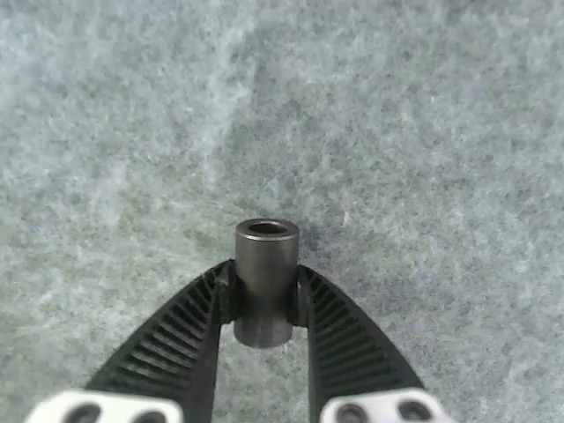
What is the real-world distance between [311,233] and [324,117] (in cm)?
3.8

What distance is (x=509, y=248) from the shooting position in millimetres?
136

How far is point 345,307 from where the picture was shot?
0.343 ft

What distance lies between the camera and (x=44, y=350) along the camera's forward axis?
0.467 feet

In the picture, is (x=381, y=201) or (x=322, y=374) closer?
(x=322, y=374)

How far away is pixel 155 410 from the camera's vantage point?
0.073m

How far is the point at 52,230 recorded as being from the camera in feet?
0.437

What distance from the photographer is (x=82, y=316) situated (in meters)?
0.139

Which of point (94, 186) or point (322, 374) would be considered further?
point (94, 186)

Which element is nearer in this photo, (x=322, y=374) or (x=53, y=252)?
(x=322, y=374)

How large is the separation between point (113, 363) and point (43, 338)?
0.254 ft

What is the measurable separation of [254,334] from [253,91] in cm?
7.5

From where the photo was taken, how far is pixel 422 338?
0.468 ft

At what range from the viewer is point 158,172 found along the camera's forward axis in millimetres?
130

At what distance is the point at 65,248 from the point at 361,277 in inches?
3.97

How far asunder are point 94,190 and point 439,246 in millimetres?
116

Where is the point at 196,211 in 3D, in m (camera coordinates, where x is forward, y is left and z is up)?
(0.132, 0.031, 0.000)

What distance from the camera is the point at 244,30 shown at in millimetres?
122

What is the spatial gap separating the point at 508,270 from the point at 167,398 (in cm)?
11.7

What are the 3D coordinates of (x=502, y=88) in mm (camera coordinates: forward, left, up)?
(125, -66, 39)

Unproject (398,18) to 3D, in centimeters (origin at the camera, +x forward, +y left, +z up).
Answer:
(12.1, -3.3, 5.8)
